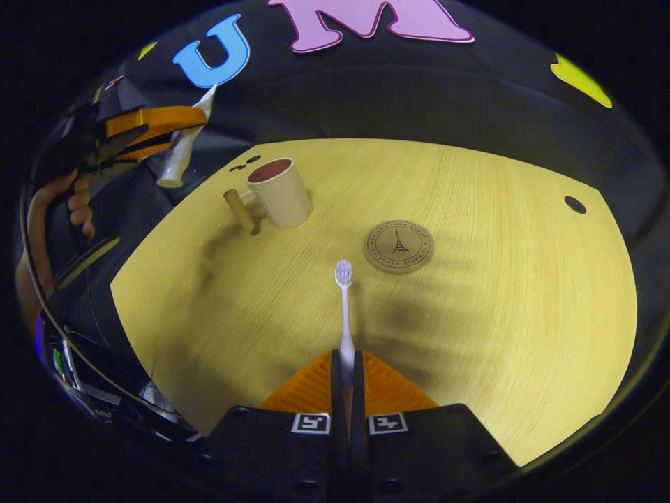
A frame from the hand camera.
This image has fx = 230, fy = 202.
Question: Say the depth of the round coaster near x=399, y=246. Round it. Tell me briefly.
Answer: It's 28 centimeters away.

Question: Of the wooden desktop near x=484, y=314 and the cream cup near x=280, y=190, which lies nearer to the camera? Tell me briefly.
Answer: The wooden desktop, it seems.

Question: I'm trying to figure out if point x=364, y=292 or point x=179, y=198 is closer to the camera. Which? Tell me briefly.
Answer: Pretty sure it's point x=364, y=292.

